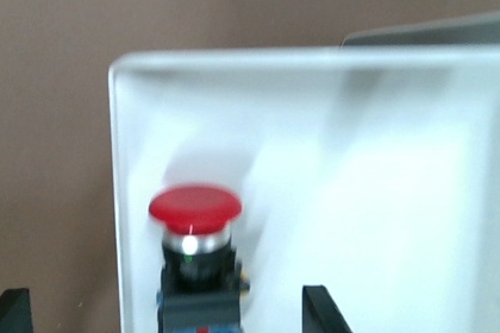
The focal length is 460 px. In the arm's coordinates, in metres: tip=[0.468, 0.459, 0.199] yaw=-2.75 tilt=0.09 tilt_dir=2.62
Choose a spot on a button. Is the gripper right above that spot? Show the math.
Button: pixel (194, 282)
Spot straight below the gripper: (166, 260)
Offset right in the image ≈ 0.011 m
Offset up in the image ≈ -0.010 m
Image right, in the arm's axes = (cos(yaw), sin(yaw)) = (cos(-2.75), sin(-2.75)) = (-0.924, -0.382)
Image up, in the arm's axes = (-sin(yaw), cos(yaw)) = (0.382, -0.924)
Move = offset right × image right + offset up × image up = 0.011 × (-0.924, -0.382) + (-0.010) × (0.382, -0.924) = (-0.014, 0.005) m
Target = tip + move = (0.468, 0.459) + (-0.014, 0.005) = (0.454, 0.464) m
Length of the move = √((-0.014)² + 0.005²) = 0.015 m
Lined up (within 0.02 m)? 0.015 < 0.02, so yes
